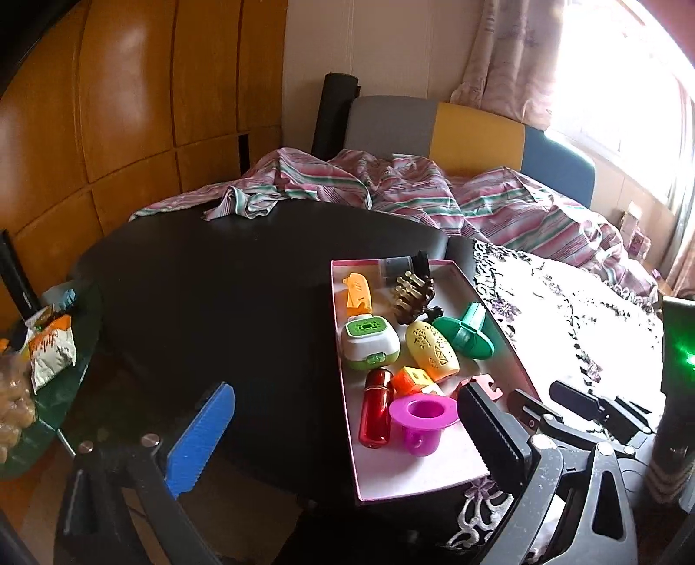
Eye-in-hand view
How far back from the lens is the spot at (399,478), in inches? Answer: 7.0
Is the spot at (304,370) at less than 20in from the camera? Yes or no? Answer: Yes.
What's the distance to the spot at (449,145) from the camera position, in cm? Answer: 86.2
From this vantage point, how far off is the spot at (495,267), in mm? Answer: 448
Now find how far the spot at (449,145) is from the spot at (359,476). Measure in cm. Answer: 109.8
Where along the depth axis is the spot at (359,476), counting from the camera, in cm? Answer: 18.0
